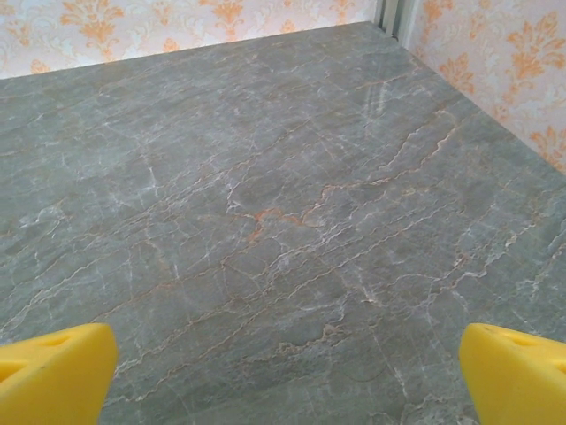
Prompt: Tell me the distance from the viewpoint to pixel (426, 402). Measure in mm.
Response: approximately 146 millimetres

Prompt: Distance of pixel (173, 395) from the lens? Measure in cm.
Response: approximately 15.1 centimetres

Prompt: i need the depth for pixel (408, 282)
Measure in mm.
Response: approximately 184 millimetres

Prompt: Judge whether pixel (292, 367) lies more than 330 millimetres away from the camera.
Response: no

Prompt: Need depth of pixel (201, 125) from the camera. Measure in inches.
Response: approximately 11.2 inches

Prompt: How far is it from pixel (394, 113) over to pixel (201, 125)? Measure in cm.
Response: approximately 16.1 centimetres

